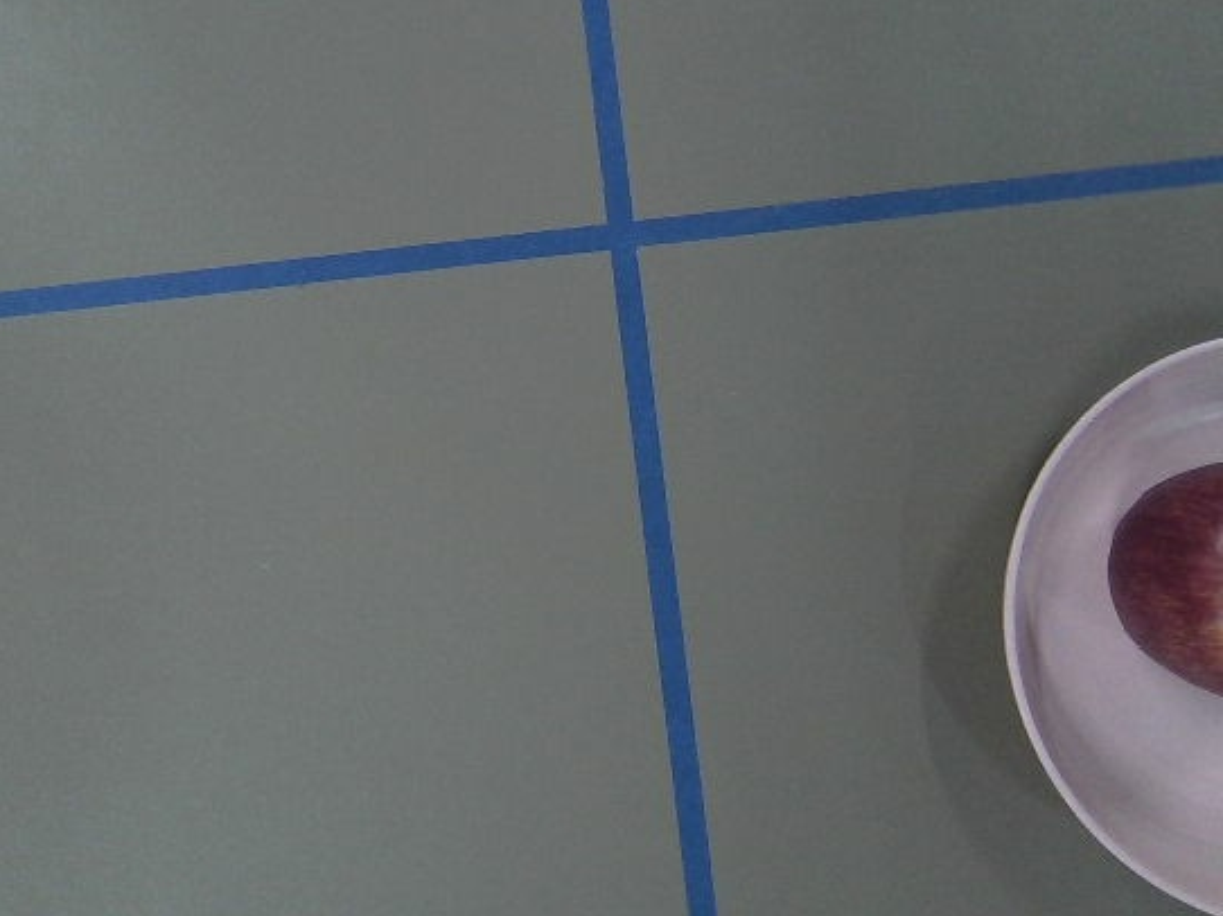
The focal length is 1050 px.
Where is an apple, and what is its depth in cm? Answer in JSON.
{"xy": [1176, 571], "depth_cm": 33.0}
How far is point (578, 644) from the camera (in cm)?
38.0
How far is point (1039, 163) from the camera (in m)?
0.39
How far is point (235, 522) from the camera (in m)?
0.39
